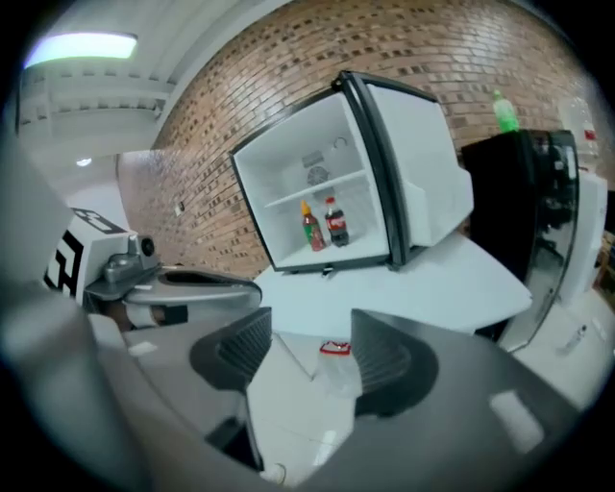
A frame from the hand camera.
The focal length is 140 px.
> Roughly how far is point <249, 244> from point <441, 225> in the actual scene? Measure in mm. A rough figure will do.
1146
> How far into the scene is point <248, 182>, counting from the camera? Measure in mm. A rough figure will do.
450
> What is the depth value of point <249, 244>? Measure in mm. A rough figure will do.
1104
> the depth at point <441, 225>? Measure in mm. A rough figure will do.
279
